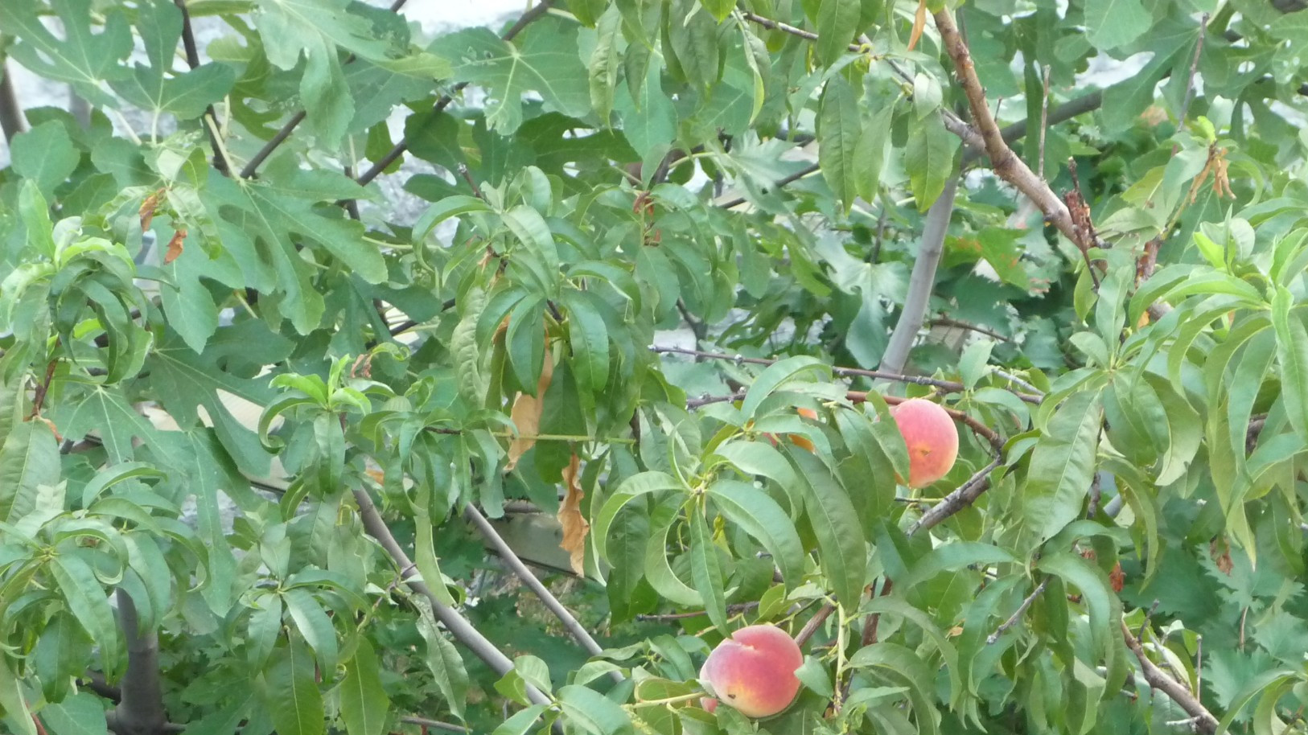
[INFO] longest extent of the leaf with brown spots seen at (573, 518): 0.09 metres
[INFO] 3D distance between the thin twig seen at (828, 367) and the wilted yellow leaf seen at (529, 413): 0.24 metres
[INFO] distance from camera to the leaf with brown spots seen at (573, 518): 1.65 metres
